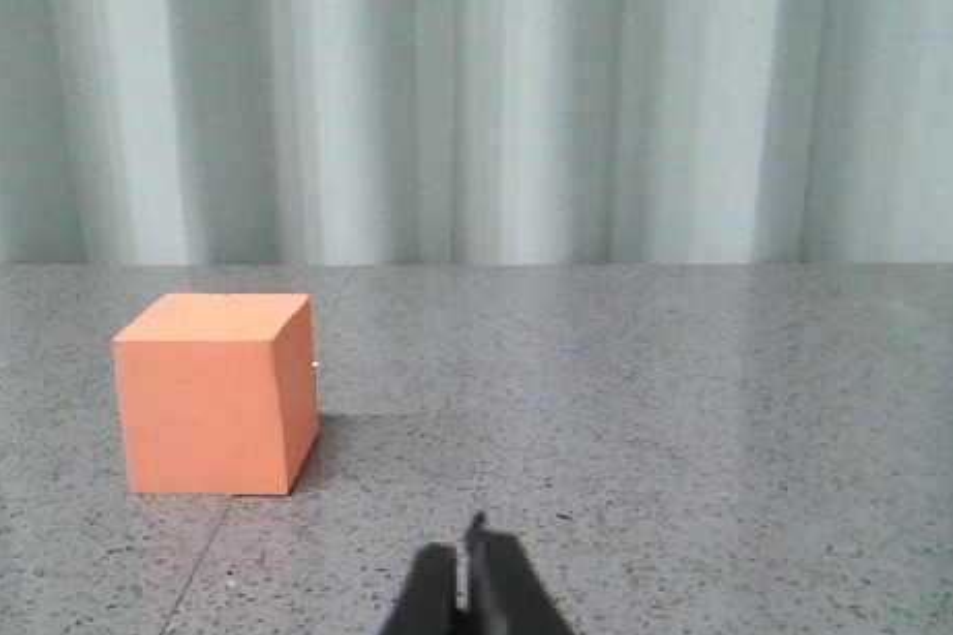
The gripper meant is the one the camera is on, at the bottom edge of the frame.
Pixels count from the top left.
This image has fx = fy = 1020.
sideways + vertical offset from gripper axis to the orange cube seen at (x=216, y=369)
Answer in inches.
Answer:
It's 4 inches to the left and 3 inches down in the gripper's frame.
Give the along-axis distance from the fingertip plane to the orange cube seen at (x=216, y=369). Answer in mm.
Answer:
244 millimeters from the fingertips.
